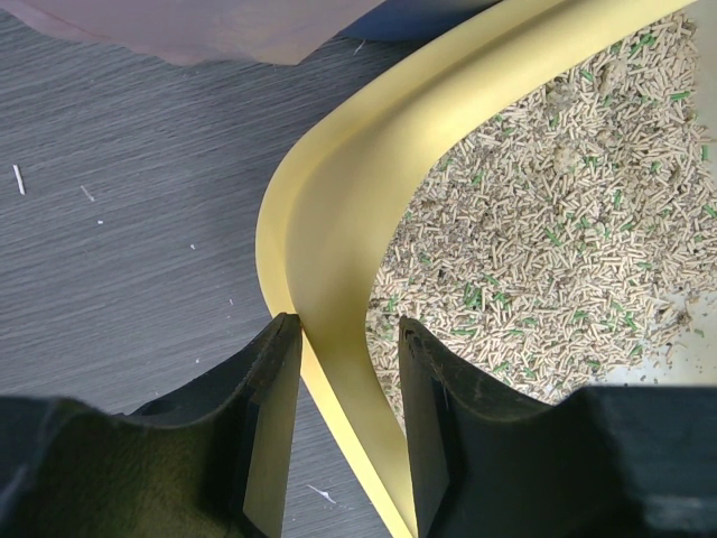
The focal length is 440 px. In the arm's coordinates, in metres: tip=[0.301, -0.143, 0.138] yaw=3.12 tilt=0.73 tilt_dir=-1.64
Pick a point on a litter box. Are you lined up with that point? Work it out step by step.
Litter box: at (340, 193)
Going straight down, the gripper lands at: (349, 325)
Offset right in the picture ≈ -0.003 m
Offset up in the picture ≈ 0.044 m
Picture right, in the arm's axes = (cos(yaw), sin(yaw)) = (cos(3.12), sin(3.12)) = (-1.000, 0.022)
Picture up, in the arm's axes = (-sin(yaw), cos(yaw)) = (-0.022, -1.000)
Move = offset right × picture right + offset up × picture up = -0.003 × (-1.000, 0.022) + 0.044 × (-0.022, -1.000) = (0.002, -0.044) m
New position = tip + move = (0.301, -0.143) + (0.002, -0.044) = (0.303, -0.187) m
Distance to move = √(0.002² + (-0.044)²) = 0.044 m
Lined up (within 0.02 m)? 0.044 ≥ 0.02, so no
